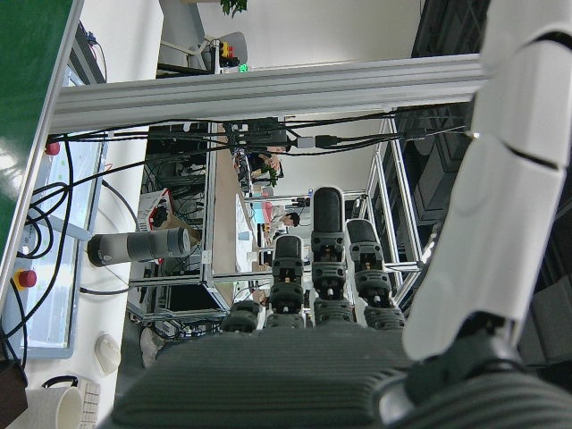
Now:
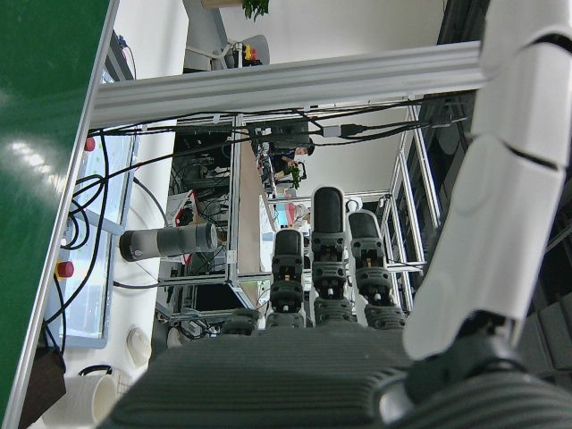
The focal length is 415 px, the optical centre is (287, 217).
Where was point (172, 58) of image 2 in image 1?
[146, 58]
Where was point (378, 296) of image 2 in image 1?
on the gripper
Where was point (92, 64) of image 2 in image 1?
[52, 69]
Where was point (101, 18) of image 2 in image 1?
[63, 20]
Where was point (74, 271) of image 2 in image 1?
[37, 280]
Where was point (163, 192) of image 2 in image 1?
[134, 196]
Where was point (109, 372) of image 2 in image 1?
[75, 383]
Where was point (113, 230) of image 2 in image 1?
[80, 235]
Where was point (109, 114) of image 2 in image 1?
[73, 120]
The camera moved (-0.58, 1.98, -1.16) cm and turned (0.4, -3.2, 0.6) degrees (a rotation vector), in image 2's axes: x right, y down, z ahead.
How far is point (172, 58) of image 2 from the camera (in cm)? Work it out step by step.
Match in image 1: (146, 58)
Lens distortion: small
Corrected for the turn = (146, 58) rotated by (-0.4, 3.2, -0.6) degrees = (170, 65)
Shift in y = 65 - 58 = 7 px, too small to triangulate
Estimated depth ~ 154.8 cm
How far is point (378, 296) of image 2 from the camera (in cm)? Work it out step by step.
Match in image 1: it moves with the camera, so can't triangulate
Estimated depth ~ 21.2 cm
